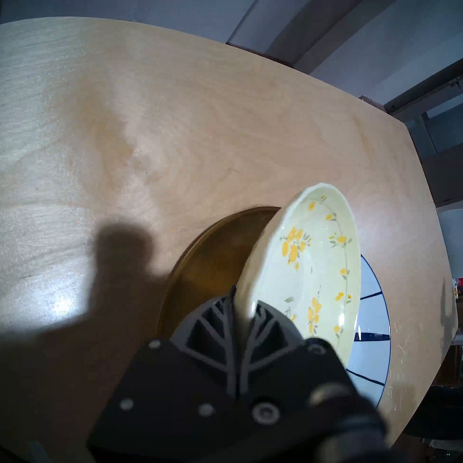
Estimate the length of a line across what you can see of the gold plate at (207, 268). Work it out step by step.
Actual size ~ 12.7 cm
Opposite edges: (157, 325), (265, 206)
Apparent size = sqrt((265 - 157)**2 + (325 - 206)**2) = 161 px
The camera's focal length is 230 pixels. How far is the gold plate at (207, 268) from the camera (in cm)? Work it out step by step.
Distance from the camera = focal length * actual size / apparent size = 230 * 12.7 / 161 = 18.1 cm
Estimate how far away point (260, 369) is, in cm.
6.6
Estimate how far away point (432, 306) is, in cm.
42.6
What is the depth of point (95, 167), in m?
0.153
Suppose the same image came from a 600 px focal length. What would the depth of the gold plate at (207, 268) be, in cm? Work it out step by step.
Distance from the camera = focal length * actual size / apparent size = 600 * 12.7 / 161 = 47.3 cm
